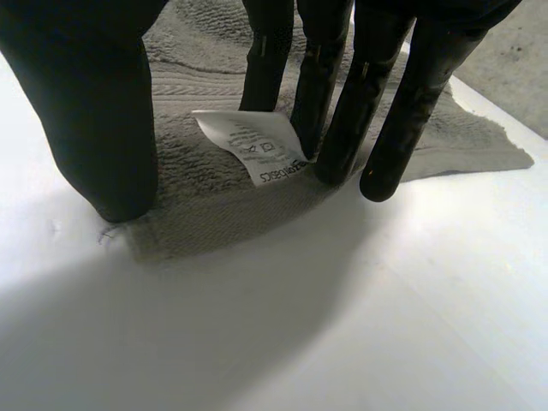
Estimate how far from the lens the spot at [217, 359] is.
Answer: 91 millimeters.
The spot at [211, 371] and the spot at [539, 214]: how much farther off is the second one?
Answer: 147 millimeters.
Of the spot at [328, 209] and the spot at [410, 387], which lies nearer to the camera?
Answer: The spot at [410, 387].
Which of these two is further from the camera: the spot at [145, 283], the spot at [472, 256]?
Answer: The spot at [472, 256].
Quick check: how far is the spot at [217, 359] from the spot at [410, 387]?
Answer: 63 millimeters.
